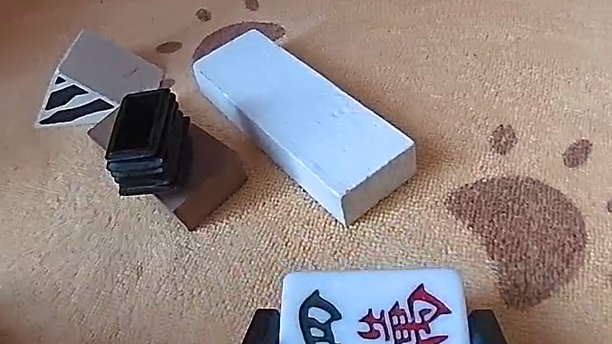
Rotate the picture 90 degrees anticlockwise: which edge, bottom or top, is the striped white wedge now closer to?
bottom
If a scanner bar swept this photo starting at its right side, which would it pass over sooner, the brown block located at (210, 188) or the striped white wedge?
the brown block
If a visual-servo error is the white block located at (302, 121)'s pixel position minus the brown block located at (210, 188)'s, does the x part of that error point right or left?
right
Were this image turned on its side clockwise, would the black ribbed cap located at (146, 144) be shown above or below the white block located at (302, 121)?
above
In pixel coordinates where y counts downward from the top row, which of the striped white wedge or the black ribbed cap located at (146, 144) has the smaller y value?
the striped white wedge
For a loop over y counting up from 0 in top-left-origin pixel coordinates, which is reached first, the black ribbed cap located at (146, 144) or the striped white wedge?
the striped white wedge
